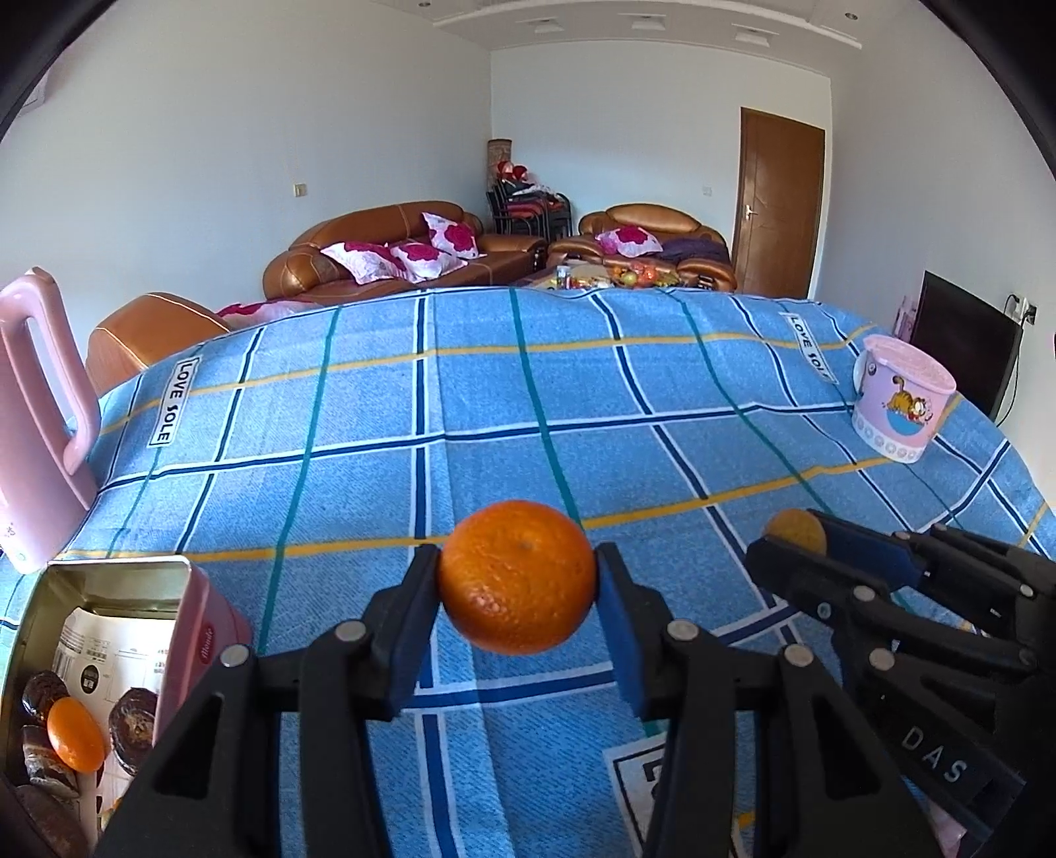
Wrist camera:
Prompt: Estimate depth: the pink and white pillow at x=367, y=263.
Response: 188.8cm

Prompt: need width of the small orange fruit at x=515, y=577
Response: 4.3cm

